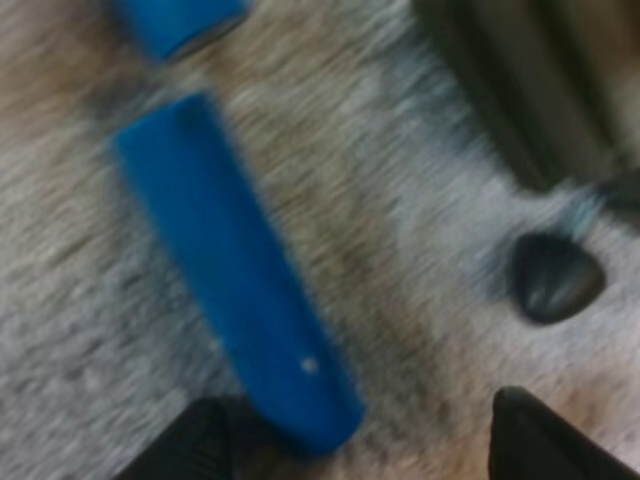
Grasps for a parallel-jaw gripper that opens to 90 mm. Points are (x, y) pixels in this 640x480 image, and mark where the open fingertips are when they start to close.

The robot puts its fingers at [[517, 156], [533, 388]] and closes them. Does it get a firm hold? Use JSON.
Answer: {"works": true}

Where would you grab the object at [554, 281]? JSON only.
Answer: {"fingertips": [[537, 192], [544, 351]]}

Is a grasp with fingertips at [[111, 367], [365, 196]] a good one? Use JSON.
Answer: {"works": true}

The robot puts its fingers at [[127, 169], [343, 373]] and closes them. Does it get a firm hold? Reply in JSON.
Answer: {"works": false, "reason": "too_narrow"}

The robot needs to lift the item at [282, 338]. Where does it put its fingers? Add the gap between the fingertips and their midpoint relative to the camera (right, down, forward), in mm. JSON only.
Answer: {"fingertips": [[141, 336], [342, 229]], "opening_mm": 41, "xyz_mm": [-16, 6, 112]}

